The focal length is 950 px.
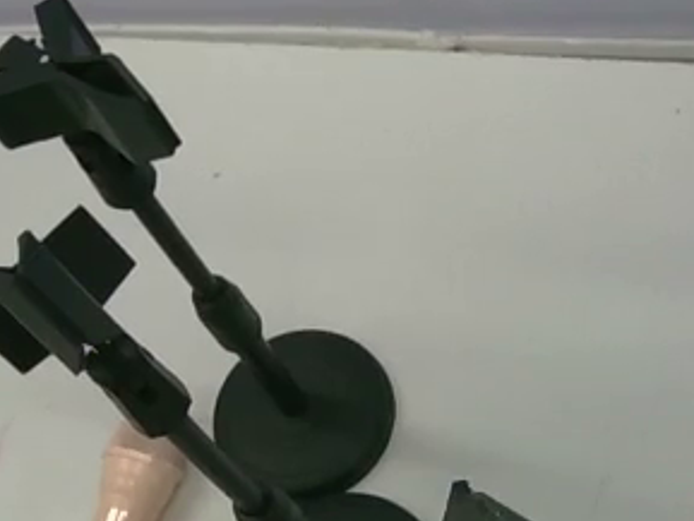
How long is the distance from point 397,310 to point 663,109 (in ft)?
0.666

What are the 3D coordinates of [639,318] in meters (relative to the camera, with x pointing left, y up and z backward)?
(-0.160, -0.033, -0.546)

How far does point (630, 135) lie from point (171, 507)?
0.360 meters

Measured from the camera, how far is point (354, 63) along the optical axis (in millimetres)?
715

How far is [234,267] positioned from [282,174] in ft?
0.259

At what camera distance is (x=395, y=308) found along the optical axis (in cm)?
59.0

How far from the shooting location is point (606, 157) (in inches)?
24.08

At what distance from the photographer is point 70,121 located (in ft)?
1.049

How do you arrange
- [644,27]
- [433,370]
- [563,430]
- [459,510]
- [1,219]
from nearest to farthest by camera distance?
[459,510], [563,430], [433,370], [644,27], [1,219]

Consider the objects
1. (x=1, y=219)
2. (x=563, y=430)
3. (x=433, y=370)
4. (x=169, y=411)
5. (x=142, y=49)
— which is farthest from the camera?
(x=142, y=49)

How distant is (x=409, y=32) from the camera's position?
72.0 centimetres

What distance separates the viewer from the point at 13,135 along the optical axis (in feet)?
1.086

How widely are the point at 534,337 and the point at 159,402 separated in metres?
0.311

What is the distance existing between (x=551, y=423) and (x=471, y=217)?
14.9 cm

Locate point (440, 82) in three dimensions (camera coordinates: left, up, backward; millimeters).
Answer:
(-62, 119, -681)

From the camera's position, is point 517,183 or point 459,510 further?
point 517,183

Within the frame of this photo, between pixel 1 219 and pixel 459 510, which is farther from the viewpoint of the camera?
pixel 1 219

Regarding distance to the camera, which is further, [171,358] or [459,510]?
[171,358]

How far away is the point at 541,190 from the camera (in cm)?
61.1

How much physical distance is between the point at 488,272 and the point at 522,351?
0.058 m

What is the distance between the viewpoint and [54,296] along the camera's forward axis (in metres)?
0.236

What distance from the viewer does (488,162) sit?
634mm

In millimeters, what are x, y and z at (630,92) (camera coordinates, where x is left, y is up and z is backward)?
(-173, 102, -633)
